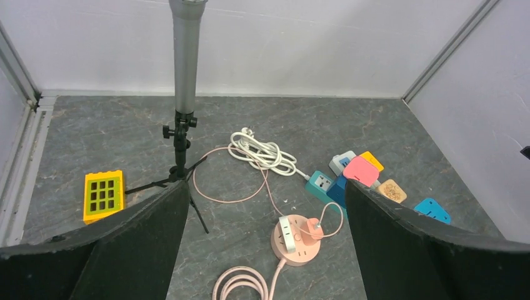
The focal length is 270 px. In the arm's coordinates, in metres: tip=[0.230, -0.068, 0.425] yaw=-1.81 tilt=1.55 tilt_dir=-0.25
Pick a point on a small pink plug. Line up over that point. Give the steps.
Small pink plug: at (312, 227)
Going straight down, the gripper lands: below the image
Error right in the image ~ 0.175 m
Error up in the image ~ 0.129 m
Image right, in the arm's axes = (cos(yaw), sin(yaw)) = (cos(-1.81), sin(-1.81)) = (-0.237, -0.972)
Image up, in the arm's axes = (-sin(yaw), cos(yaw)) = (0.972, -0.237)
Move = error right * image right + error up * image up = 0.175 * (-0.237, -0.972) + 0.129 * (0.972, -0.237) = (0.084, -0.201) m
Goal = tip + move = (0.230, -0.068) + (0.084, -0.201) = (0.314, -0.269) m
Distance to move = sqrt(0.084**2 + (-0.201)**2) = 0.218 m
Lined up before moving (within 0.02 m)? 0.218 >= 0.02, so no
